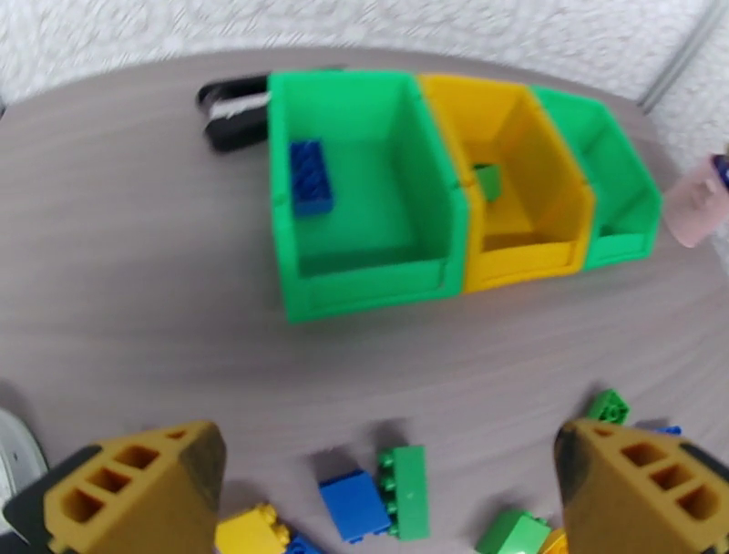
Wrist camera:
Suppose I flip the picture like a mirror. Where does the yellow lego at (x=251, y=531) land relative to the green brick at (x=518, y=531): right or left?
Right.

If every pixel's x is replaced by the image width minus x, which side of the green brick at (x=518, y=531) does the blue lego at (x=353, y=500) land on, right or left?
Right.

